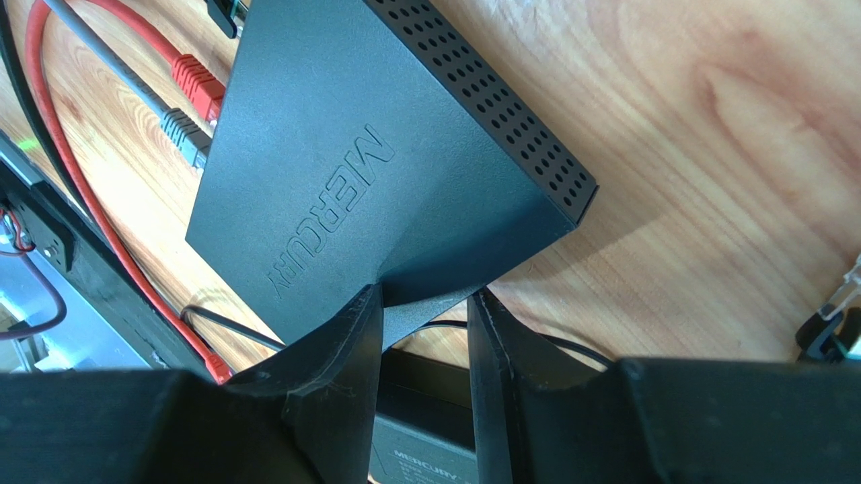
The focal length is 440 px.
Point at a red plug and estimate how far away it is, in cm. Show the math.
Location: (202, 88)
Edges: (189, 98), (212, 75)
Size in pixels = √((212 − 189)² + (98 − 75)²) = 33 px
True size ≈ 1.3 cm
Distance = focal length × true size ÷ size in pixels = 440 × 1.3 ÷ 33 = 17.3 cm
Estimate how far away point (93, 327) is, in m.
0.495
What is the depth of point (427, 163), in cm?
11.2
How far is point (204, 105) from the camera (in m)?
0.161
